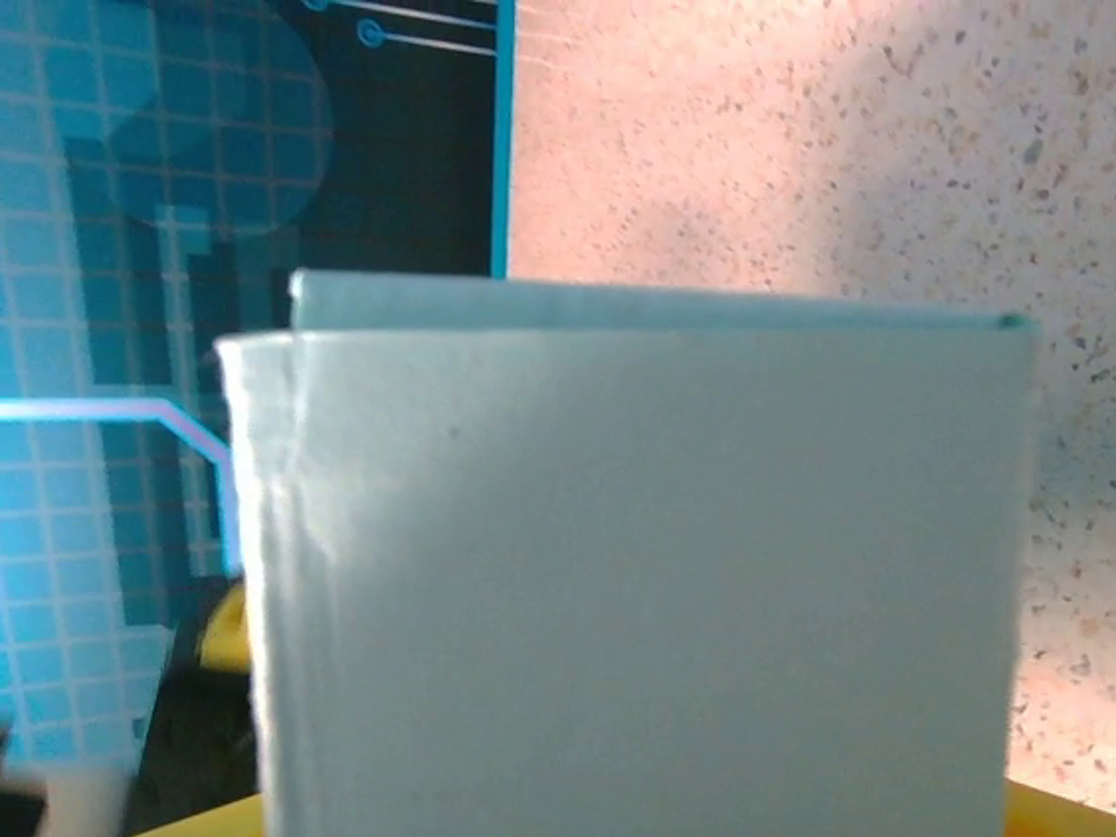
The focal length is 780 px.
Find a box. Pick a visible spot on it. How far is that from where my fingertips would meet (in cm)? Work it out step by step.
Where the fingertips would meet: pixel (639, 770), depth ≈ 9.3 cm
Box: pixel (646, 634), depth ≈ 5.0 cm
Ahead = object depth − fingertip depth = 5.0 − 9.3 = -4.3 cm
Right of the fingertips ≈ 0.0 cm
Down from the fingertips ≈ -2.5 cm
Straight-line distance = √(ahead² + right² + down²) = √((-4.3)² + 0.0² + (-2.5)²) = 5.0 cm
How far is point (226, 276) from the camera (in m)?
0.591
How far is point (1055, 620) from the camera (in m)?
0.164
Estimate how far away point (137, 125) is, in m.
0.544
